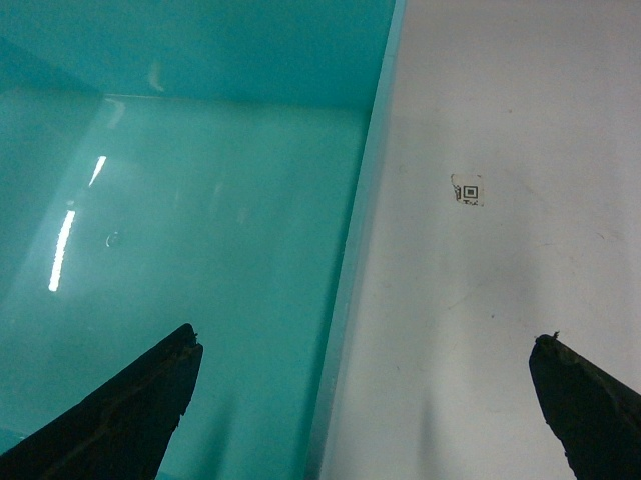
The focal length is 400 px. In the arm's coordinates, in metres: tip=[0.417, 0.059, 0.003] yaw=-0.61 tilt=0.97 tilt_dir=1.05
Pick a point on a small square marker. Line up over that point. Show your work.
Small square marker: pixel (467, 191)
Spot straight below the gripper: (373, 384)
Gap right in the image ≈ 0.055 m
Gap up in the image ≈ 0.102 m
Image right, in the arm's axes = (cos(yaw), sin(yaw)) = (cos(-0.61), sin(-0.61)) = (0.820, -0.573)
Image up, in the arm's axes = (-sin(yaw), cos(yaw)) = (0.573, 0.820)
Move = gap right × image right + gap up × image up = 0.055 × (0.820, -0.573) + 0.102 × (0.573, 0.820) = (0.104, 0.052) m
Goal = tip + move = (0.417, 0.059) + (0.104, 0.052) = (0.521, 0.111) m
Distance to move = √(0.104² + 0.052²) = 0.116 m
Lined up before moving (within 0.02 m)? 0.116 ≥ 0.02, so no
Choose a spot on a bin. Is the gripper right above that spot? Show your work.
Bin: pixel (200, 200)
Spot straight below the gripper: (373, 384)
Gap right in the image ≈ -0.101 m
Gap up in the image ≈ 0.105 m
Image right, in the arm's axes = (cos(yaw), sin(yaw)) = (cos(-0.61), sin(-0.61)) = (0.820, -0.573)
Image up, in the arm's axes = (-sin(yaw), cos(yaw)) = (0.573, 0.820)
Move = gap right × image right + gap up × image up = -0.101 × (0.820, -0.573) + 0.105 × (0.573, 0.820) = (-0.023, 0.144) m
Goal = tip + move = (0.417, 0.059) + (-0.023, 0.144) = (0.394, 0.203) m
Distance to move = √((-0.023)² + 0.144²) = 0.146 m
Lined up (within 0.02 m)? 0.146 ≥ 0.02, so no
